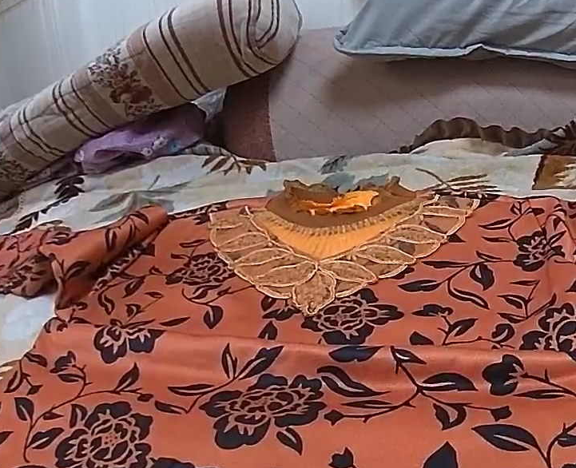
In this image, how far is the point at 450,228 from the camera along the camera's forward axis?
0.498 m

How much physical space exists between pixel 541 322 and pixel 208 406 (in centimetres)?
25.5

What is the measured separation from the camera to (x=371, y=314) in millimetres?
392

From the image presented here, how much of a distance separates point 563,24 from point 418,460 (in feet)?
2.167

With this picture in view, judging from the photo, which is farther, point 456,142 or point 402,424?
point 456,142

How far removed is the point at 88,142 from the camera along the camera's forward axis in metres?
0.782

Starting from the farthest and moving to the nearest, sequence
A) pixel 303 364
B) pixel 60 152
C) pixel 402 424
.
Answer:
1. pixel 60 152
2. pixel 303 364
3. pixel 402 424

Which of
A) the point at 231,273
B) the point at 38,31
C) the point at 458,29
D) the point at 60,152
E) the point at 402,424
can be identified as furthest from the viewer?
the point at 38,31

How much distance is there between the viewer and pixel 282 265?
0.488 m

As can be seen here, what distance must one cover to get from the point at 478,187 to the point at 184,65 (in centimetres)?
44.2

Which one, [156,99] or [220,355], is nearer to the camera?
[220,355]

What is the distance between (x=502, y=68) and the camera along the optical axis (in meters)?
0.651

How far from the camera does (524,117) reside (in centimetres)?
64.6

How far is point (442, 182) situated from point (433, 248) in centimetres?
17.3

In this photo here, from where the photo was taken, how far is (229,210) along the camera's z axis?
61.9 cm

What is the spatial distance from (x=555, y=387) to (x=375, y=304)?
16.7cm

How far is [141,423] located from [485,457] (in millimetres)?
228

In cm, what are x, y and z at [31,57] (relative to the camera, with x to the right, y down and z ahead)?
(-78.2, -53.7, 126.2)

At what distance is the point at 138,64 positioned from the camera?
2.199 feet

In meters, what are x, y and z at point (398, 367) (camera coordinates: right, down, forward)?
(0.074, 0.090, 0.319)

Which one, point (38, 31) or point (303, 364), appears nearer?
point (303, 364)

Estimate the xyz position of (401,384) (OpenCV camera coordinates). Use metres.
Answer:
(0.073, 0.098, 0.304)

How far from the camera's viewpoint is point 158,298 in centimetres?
48.0
